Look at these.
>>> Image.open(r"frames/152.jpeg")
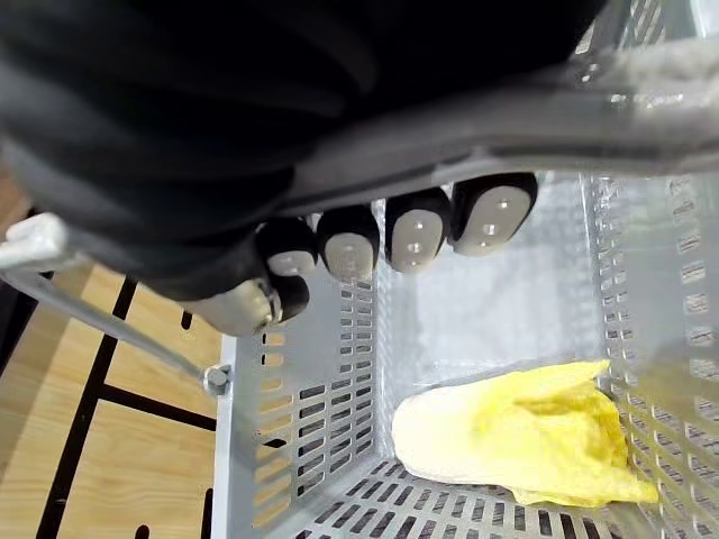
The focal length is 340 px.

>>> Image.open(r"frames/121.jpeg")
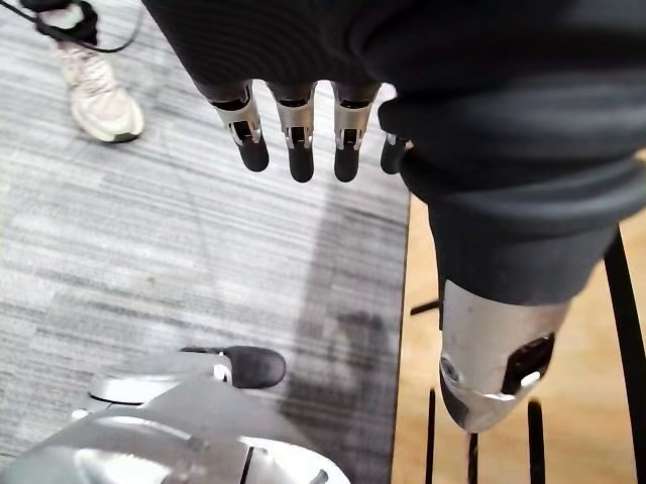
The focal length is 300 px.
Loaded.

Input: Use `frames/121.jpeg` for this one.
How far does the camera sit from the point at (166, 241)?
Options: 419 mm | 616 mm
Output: 616 mm
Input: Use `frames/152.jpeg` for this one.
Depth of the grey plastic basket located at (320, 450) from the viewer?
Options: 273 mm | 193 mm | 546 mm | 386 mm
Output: 273 mm
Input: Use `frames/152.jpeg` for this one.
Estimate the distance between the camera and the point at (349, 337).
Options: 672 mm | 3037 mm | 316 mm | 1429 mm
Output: 316 mm
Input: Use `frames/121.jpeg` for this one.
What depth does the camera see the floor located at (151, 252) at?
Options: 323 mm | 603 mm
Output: 603 mm
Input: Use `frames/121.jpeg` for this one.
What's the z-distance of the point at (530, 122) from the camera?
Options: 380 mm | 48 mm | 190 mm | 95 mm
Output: 48 mm
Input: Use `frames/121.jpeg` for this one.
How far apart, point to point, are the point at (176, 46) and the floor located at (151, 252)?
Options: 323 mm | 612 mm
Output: 612 mm
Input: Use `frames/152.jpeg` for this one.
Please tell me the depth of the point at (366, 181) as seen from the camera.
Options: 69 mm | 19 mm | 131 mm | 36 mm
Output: 69 mm
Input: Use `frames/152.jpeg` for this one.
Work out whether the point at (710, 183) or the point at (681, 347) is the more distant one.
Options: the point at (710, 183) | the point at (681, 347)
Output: the point at (681, 347)
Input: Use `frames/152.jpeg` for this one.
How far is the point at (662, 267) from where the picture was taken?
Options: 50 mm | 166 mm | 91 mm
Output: 166 mm
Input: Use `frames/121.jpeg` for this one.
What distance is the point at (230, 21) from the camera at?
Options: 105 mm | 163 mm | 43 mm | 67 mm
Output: 67 mm
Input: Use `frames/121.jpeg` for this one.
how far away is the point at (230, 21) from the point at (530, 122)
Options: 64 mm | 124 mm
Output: 64 mm
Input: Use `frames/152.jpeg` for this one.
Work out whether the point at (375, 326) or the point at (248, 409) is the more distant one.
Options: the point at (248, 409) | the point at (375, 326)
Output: the point at (375, 326)
